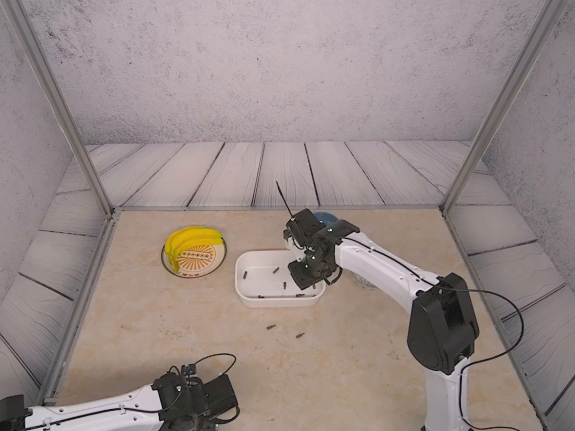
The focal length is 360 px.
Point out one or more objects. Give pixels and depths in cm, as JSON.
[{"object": "yellow bananas", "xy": [178, 240], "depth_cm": 107.5}, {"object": "patterned plate", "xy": [194, 262], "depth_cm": 108.3}]
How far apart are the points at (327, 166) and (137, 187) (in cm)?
63.3
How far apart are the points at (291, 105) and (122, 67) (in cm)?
44.9
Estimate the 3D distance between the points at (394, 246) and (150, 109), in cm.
84.2
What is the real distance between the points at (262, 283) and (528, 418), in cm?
69.3
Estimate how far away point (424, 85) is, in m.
0.948
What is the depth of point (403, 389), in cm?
85.3
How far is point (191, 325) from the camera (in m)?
0.956
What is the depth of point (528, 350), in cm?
90.6
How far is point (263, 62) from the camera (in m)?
0.906
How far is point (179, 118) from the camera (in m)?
1.015
